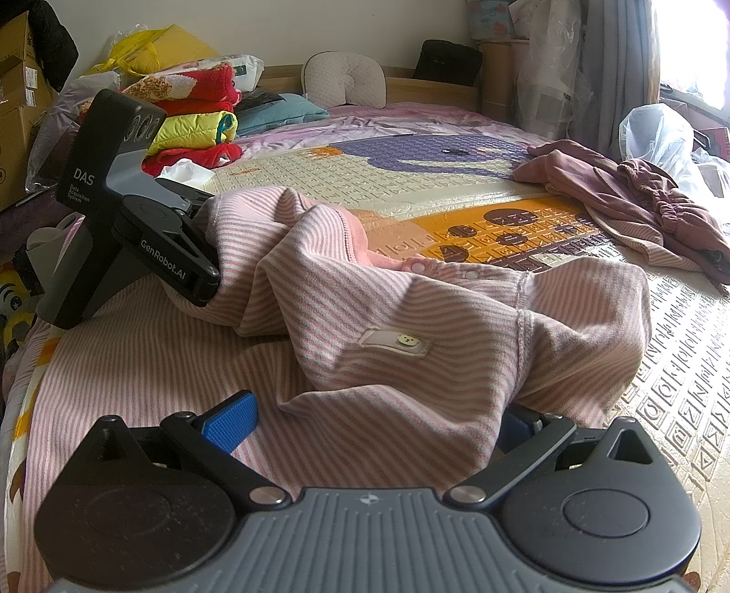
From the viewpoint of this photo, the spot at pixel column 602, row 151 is 1164 mm away.
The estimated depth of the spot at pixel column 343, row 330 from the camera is 150 mm.
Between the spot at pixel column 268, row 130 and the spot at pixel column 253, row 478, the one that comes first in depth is the spot at pixel column 253, row 478.
